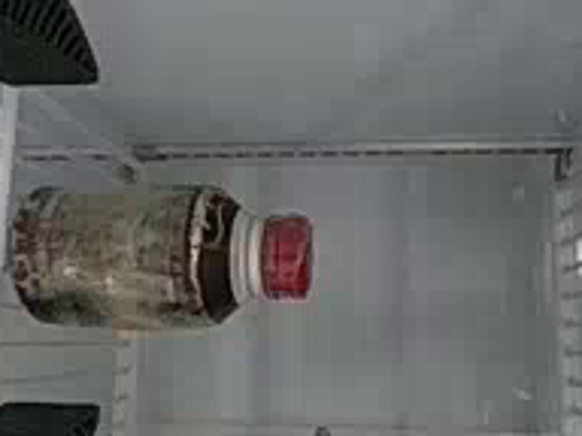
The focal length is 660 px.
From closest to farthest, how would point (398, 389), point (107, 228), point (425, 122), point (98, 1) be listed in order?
1. point (98, 1)
2. point (107, 228)
3. point (425, 122)
4. point (398, 389)

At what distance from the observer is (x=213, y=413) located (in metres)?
0.442

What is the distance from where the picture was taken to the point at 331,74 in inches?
12.20

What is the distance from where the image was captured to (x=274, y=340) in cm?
44.3

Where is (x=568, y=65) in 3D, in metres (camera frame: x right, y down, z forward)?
(0.124, -0.069, 0.290)

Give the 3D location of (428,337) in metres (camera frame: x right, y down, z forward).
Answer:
(0.091, 0.079, 0.427)

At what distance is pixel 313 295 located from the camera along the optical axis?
1.453 ft

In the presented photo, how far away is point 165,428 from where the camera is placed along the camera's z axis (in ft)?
1.458

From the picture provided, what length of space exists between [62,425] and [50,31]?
94 mm

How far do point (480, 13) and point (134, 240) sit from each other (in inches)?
6.47

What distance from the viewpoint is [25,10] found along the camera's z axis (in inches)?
5.86

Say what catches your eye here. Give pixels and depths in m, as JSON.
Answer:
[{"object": "red cap", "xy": [286, 258], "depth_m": 0.283}]

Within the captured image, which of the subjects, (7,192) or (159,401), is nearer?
(7,192)

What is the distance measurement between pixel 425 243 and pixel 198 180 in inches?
6.32

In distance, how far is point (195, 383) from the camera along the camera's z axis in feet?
1.465

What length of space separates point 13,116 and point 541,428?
0.352 meters

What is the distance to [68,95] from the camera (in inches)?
13.50

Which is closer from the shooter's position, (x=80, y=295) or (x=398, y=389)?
(x=80, y=295)
